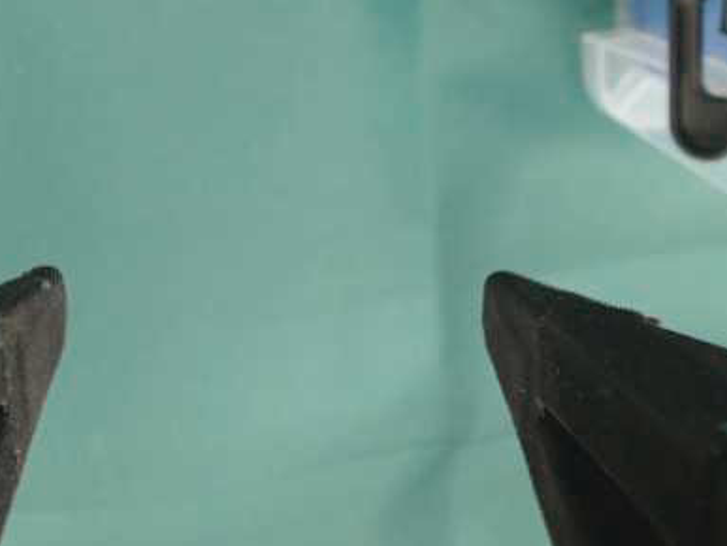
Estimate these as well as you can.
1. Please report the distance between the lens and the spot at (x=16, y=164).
15.8 in from the camera.
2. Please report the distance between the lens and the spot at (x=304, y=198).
17.0 in from the camera.
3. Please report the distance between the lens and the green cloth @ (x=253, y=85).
16.2 in from the camera.
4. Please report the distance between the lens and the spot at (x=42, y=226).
16.2 in from the camera.
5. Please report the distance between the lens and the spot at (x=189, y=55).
15.8 in from the camera.
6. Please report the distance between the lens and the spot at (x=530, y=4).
16.7 in from the camera.
